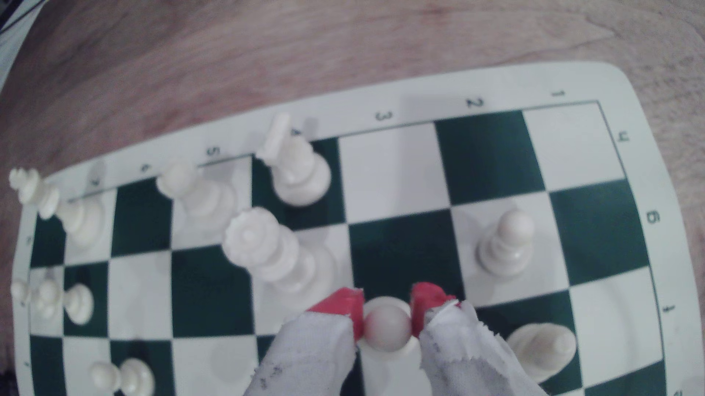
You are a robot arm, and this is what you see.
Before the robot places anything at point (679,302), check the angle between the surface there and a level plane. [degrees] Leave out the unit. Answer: 1
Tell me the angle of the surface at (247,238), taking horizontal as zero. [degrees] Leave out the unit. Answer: 3
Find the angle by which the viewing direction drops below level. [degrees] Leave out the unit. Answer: 64
